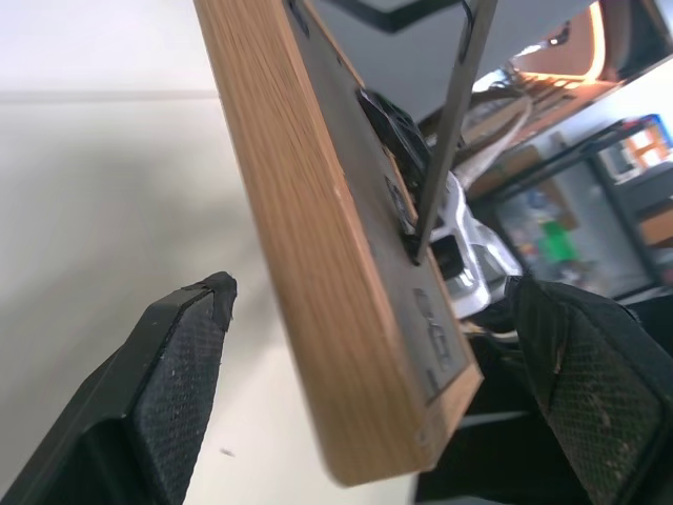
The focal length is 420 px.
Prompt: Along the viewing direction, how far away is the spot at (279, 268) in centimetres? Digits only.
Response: 9.4

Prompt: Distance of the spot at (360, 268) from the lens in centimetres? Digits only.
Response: 8.8

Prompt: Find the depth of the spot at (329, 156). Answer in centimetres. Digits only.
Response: 9.9

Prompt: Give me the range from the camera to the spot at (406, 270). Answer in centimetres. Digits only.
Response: 12.2

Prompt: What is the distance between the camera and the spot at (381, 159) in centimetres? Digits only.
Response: 18.8

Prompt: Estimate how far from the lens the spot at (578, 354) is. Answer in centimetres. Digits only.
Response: 7.3

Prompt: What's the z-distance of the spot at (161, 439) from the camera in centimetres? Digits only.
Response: 6.4

